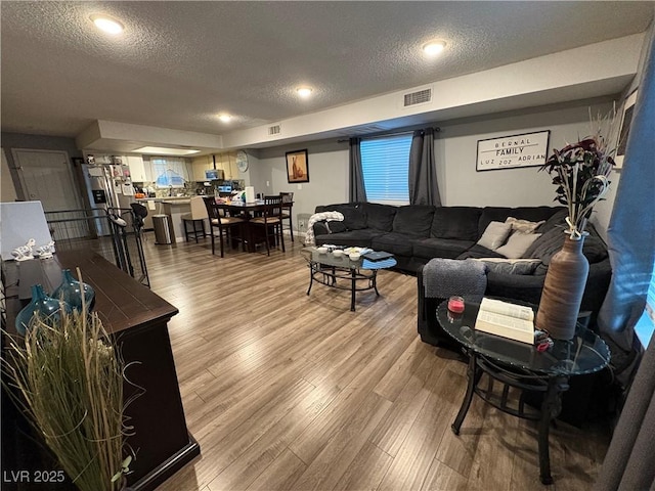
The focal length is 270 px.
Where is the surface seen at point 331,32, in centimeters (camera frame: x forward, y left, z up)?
(205, -3, 163)

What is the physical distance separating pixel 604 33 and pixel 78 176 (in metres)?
8.75

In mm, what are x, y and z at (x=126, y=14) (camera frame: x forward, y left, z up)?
(1767, 1320, 1515)

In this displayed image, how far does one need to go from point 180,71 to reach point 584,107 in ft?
14.3

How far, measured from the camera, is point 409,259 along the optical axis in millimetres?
3646

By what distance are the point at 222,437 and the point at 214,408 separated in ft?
0.71

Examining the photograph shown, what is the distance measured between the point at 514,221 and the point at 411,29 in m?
2.33

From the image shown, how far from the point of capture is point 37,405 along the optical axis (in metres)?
0.69

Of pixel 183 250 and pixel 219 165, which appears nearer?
pixel 183 250

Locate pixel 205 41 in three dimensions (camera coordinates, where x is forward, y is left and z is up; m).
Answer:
(2.12, 0.97, 1.61)

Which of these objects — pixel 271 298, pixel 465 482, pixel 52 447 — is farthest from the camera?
pixel 271 298

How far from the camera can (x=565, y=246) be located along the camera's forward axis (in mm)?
1183

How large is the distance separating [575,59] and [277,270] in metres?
3.93

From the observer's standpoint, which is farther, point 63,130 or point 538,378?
point 63,130

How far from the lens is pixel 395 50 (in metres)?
2.38

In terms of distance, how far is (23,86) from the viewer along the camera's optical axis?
112 inches

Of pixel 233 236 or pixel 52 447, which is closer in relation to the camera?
pixel 52 447

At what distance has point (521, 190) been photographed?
3.55 meters

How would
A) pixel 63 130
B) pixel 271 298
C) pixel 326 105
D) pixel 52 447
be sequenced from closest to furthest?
pixel 52 447 < pixel 271 298 < pixel 326 105 < pixel 63 130

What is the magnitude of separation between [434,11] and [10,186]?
772 centimetres

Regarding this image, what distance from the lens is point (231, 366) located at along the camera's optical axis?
1.94 meters

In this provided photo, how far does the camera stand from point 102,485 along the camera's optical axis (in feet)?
2.63

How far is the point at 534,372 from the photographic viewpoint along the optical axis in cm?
123
